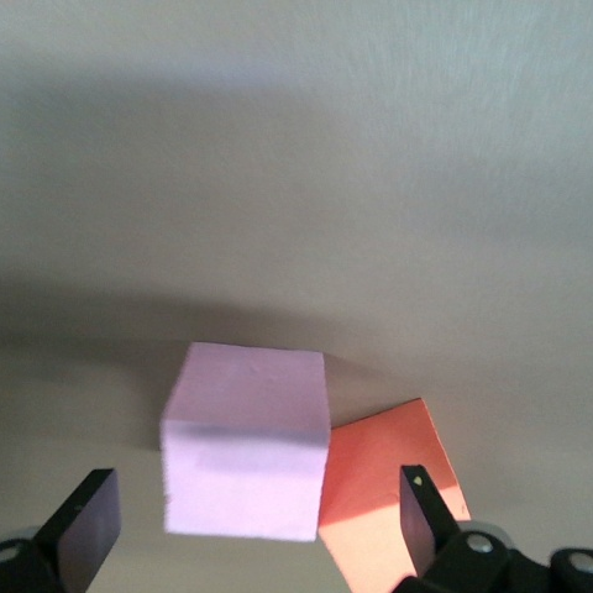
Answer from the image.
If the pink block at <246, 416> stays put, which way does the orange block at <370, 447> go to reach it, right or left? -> left
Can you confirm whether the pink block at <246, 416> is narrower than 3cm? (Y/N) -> N
